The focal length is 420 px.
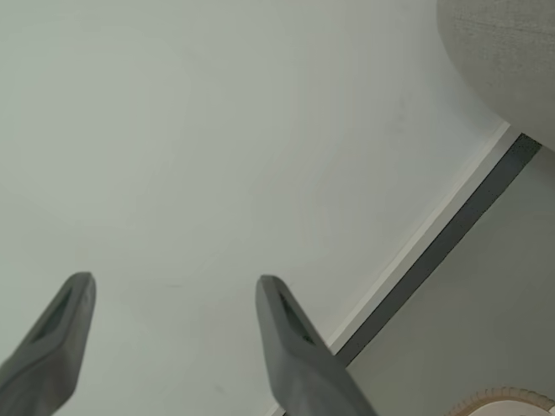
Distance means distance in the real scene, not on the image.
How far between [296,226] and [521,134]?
0.315 m

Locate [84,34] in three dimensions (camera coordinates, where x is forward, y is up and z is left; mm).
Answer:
(462, 202, 220)

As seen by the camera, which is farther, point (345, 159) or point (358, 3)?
point (345, 159)

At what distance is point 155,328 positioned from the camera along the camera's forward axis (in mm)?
674

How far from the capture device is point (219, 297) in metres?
0.672

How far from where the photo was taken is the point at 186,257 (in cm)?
62.3

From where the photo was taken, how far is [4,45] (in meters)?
0.444

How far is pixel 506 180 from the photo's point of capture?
66.8 cm

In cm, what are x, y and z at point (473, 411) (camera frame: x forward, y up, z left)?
(42.6, -19.8, -18.9)

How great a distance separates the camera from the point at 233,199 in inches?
23.50

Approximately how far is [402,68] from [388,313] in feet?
1.301

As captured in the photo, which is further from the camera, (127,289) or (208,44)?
(127,289)

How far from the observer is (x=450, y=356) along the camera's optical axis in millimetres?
636

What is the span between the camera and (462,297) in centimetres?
66.3

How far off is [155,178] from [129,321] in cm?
26.8

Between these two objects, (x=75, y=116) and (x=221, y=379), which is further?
(x=221, y=379)

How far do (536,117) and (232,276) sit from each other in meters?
0.433

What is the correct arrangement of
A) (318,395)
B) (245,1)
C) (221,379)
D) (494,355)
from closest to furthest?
(318,395)
(245,1)
(494,355)
(221,379)

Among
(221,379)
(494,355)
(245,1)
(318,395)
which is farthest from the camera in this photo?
(221,379)

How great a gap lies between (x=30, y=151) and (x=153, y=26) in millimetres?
222

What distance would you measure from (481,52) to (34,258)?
0.587 m

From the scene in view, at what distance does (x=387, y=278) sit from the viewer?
2.326ft

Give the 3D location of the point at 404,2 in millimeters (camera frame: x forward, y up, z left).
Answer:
(534, 230, -137)
